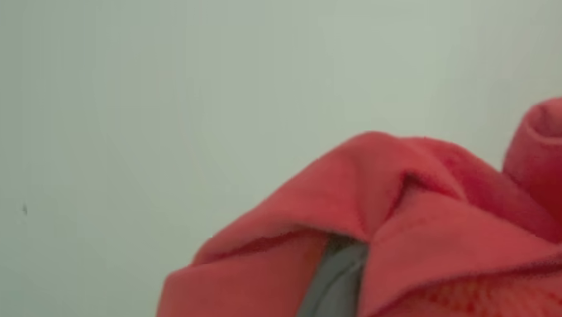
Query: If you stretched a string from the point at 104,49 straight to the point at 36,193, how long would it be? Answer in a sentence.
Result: My estimate is 6.4 inches.
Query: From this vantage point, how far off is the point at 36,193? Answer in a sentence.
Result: Its depth is about 18.2 inches.
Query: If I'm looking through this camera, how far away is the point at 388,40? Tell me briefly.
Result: Roughly 23.0 inches from the viewpoint.
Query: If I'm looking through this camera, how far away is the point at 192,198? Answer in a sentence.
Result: The point at 192,198 sits about 20.7 inches away.
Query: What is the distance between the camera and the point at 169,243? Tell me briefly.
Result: 20.7 inches from the camera.
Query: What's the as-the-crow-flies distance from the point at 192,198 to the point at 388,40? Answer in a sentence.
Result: It comes to 13.8 inches.
